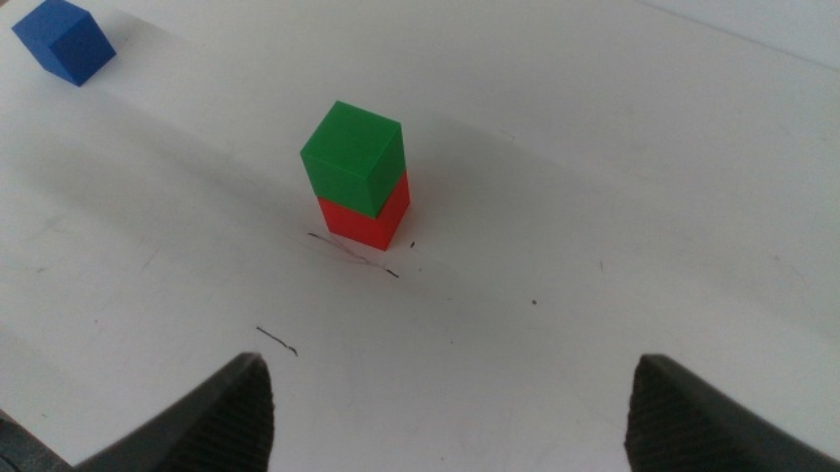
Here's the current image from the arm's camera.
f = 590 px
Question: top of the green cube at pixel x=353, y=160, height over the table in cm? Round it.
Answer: 12 cm

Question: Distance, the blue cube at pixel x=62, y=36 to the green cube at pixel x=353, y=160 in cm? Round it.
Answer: 36 cm

